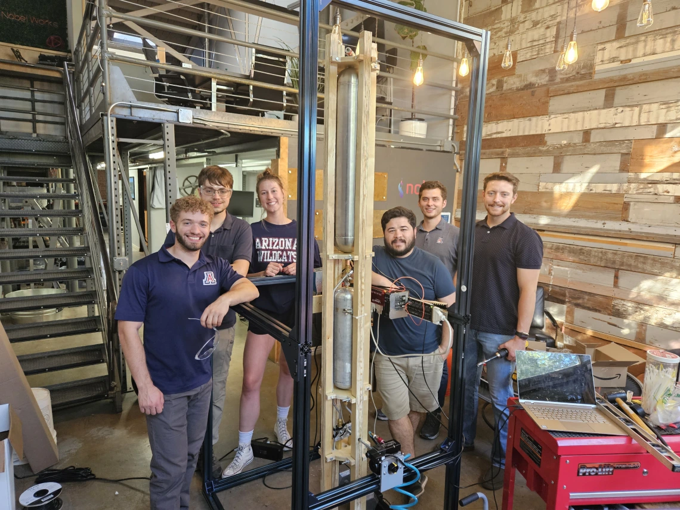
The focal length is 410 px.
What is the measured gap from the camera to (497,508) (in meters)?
2.09

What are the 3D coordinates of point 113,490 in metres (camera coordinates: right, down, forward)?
(-1.29, 1.34, 2.36)

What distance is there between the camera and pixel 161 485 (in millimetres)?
1759

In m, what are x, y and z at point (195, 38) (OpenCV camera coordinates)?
(-3.02, -4.52, 8.63)

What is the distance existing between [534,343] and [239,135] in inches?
127

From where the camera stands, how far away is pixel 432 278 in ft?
7.20

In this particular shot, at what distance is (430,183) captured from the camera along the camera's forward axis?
111 inches

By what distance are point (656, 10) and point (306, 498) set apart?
421 cm

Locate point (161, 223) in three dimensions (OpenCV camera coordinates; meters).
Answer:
(-3.81, -0.66, 8.82)

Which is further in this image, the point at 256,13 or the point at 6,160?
the point at 6,160

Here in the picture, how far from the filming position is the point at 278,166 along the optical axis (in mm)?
3943

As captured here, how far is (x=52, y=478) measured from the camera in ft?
7.84

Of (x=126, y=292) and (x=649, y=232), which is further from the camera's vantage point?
(x=649, y=232)

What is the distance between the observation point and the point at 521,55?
4.21 m

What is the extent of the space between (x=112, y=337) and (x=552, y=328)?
4028 mm

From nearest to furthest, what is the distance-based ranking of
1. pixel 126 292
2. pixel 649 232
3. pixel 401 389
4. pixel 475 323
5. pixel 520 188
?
pixel 126 292 → pixel 401 389 → pixel 475 323 → pixel 649 232 → pixel 520 188

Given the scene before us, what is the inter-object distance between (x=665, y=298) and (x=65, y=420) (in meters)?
4.70

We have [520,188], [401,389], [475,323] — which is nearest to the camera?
[401,389]

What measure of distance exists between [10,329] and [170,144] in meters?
1.96

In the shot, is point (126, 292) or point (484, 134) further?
point (484, 134)

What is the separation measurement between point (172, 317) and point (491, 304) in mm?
1801

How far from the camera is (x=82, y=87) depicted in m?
4.65

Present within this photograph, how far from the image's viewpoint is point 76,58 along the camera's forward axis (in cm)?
523
